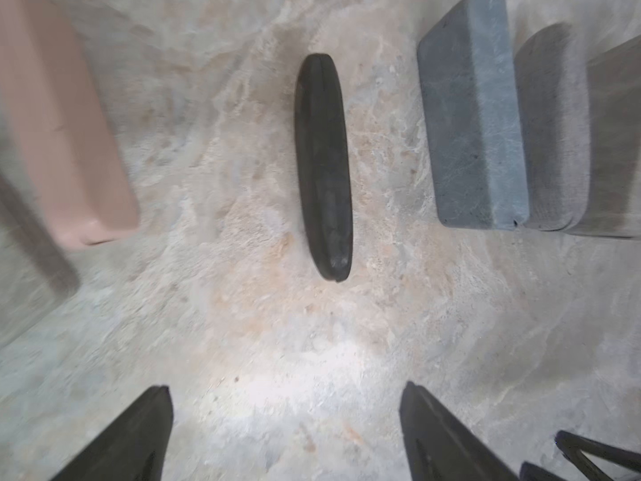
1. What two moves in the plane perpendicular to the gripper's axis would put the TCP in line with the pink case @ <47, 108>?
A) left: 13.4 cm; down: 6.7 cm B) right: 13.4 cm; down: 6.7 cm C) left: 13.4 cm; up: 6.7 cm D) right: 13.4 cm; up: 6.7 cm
C
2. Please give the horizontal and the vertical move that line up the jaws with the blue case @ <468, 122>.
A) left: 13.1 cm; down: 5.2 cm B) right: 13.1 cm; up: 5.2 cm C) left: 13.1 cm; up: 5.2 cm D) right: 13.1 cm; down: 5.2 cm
B
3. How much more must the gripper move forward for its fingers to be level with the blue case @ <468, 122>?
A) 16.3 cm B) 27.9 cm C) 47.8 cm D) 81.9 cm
A
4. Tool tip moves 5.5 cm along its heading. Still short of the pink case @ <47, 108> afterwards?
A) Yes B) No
A
